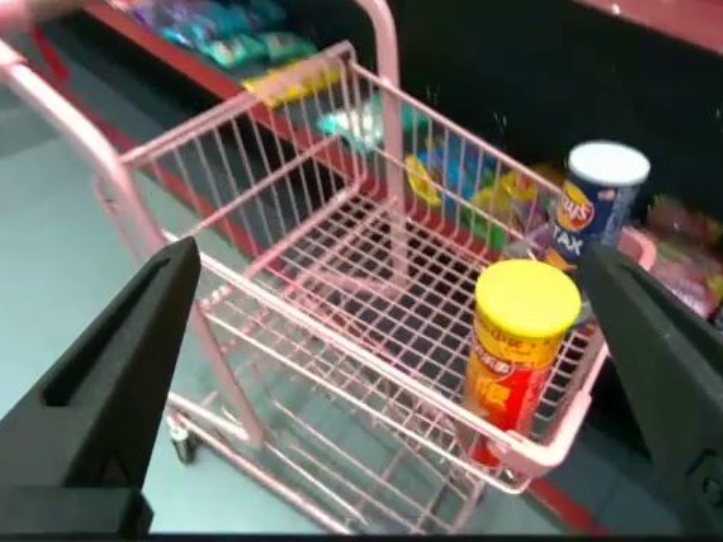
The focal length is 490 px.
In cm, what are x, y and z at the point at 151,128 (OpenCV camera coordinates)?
(-73.1, -49.4, 170.6)

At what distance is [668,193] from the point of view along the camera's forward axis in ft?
2.819

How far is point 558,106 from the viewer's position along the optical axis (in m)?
0.904

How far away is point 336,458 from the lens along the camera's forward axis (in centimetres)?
102.6

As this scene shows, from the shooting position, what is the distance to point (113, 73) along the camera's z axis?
1.912m

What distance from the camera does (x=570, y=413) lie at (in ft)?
1.300

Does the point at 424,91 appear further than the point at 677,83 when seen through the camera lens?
Yes

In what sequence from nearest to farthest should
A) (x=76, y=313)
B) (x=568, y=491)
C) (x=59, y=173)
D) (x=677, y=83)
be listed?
(x=677, y=83) → (x=568, y=491) → (x=76, y=313) → (x=59, y=173)

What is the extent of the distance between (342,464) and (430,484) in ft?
0.605

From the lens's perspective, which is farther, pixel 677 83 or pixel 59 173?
pixel 59 173

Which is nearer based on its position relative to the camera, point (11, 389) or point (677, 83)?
point (677, 83)

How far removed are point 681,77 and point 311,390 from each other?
2.972 feet

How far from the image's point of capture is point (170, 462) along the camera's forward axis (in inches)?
39.94

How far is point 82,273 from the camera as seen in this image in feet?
4.467

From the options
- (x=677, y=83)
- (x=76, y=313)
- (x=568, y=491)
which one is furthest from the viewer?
(x=76, y=313)

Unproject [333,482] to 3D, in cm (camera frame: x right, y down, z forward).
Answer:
(-5.7, 43.4, 99.4)

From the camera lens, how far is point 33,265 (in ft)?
4.478

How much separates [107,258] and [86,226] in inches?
6.10

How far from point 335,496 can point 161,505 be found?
1.134 ft

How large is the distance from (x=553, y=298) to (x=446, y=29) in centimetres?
79.7

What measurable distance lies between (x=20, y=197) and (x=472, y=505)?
1568 millimetres

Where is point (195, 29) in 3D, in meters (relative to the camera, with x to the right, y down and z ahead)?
(-0.400, -0.581, 1.182)

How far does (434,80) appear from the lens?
104.4 cm
